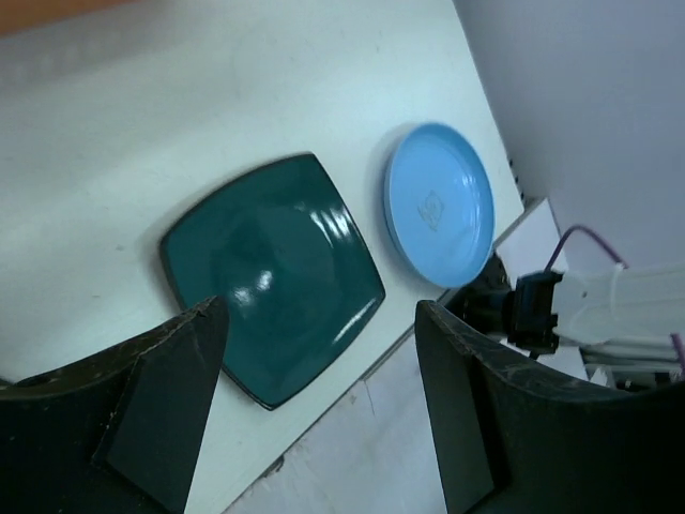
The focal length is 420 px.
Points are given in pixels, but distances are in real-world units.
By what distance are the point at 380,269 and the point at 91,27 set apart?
1.093 ft

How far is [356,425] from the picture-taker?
1.409 feet

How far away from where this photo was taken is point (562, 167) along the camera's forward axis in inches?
26.10

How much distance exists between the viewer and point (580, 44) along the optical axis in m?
0.564

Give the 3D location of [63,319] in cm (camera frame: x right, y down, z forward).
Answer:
(-18.3, 4.0, 28.1)

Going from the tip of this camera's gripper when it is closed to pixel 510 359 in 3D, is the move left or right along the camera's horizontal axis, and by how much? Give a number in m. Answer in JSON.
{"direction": "right", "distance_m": 0.043}

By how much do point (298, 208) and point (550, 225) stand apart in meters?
0.527

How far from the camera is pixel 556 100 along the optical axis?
2.027ft

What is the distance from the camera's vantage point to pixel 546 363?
680 millimetres

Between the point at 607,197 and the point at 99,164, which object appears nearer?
the point at 99,164

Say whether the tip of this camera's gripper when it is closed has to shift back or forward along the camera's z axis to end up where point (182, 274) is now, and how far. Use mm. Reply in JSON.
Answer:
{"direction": "forward", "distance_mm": 162}

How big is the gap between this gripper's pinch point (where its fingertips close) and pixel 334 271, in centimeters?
25.0

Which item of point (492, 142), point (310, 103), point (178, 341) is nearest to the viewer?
point (178, 341)

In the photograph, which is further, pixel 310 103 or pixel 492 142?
pixel 492 142

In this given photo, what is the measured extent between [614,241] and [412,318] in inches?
16.34

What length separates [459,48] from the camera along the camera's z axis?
0.590m

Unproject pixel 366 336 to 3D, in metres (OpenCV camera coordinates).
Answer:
(0.034, 0.080, 0.447)

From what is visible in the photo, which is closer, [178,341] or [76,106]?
[178,341]

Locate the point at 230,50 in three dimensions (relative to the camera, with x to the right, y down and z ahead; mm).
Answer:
(-92, -187, 371)

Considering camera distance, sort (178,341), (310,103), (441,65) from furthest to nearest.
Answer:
(441,65) > (310,103) > (178,341)

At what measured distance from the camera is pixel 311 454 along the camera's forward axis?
39.5cm

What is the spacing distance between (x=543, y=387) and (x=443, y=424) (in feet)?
0.146

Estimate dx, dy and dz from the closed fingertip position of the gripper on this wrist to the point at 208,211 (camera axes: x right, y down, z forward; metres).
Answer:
(-0.093, -0.055, 0.178)

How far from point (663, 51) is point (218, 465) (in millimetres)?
680

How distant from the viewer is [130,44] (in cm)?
31.9

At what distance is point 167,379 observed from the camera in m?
0.099

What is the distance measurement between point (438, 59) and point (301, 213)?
0.332m
